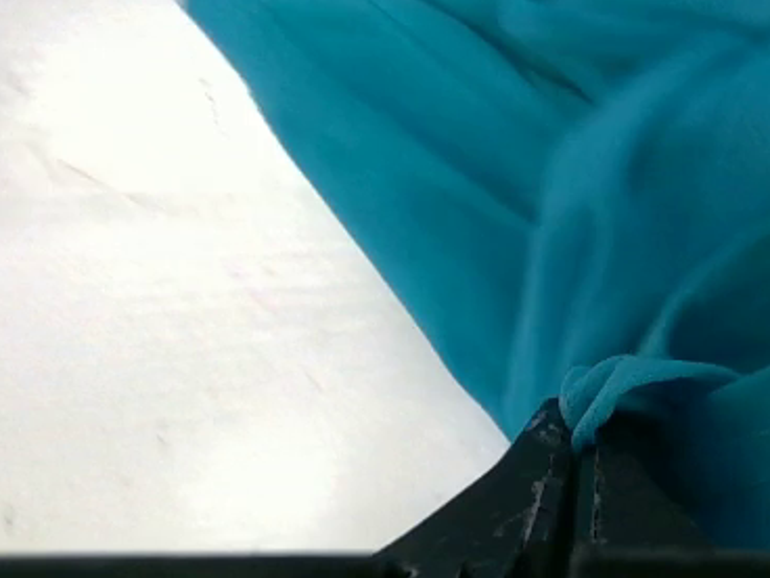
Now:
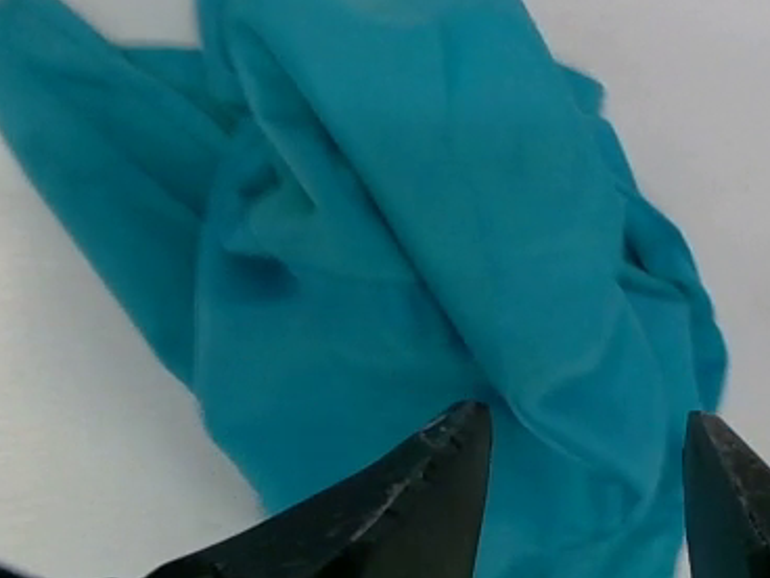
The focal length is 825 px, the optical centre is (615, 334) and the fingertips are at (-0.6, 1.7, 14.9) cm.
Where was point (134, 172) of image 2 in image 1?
[419, 150]
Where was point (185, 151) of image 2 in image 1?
[480, 114]
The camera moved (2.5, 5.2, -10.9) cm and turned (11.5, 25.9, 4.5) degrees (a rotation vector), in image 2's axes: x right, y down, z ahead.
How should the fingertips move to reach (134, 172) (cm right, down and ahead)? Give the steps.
Match in image 1: (419, 150)
Lens distortion: small
Without the rotation = (419, 150) rotated by (-11.5, -25.9, -4.5) degrees = (-59, 333)
Disparity in x = -59 - 134 = -193 px
Pixels from centre = -59 - 615 = -674 px
Depth = (focal length · move right - pixels from centre · move ahead) / disparity = (825 · 2.5 - (-674) · (-10.9)) / (-193) = (2062.5 - 7346.6) / (-193) = -5284.1 / (-193) = 27.4 cm
Right of the camera ≈ -16.2 cm
Down from the camera ≈ -5.4 cm
Offset = (right, down, depth) - fingertips = (-16.2, -5.4, 27.4) - (-0.6, 1.7, 14.9) = (-15.6, -7.1, 12.5) cm
Between the fingers? no
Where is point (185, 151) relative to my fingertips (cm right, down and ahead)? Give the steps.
Match in image 1: (480, 114)
Lens distortion: small
Without the rotation = (480, 114) rotated by (-11.5, -25.9, -4.5) degrees = (32, 290)
Disparity in x = 32 - 185 = -153 px
Pixels from centre = 32 - 615 = -583 px
Depth = (focal length · move right - pixels from centre · move ahead) / disparity = (825 · 2.5 - (-583) · (-10.9)) / (-153) = (2062.5 - 6354.7) / (-153) = -4292.2 / (-153) = 28.1 cm
Right of the camera ≈ -14.9 cm
Down from the camera ≈ -6.3 cm
Offset = (right, down, depth) - fingertips = (-14.9, -6.3, 28.1) - (-0.6, 1.7, 14.9) = (-14.3, -8.0, 13.2) cm
Between the fingers? no
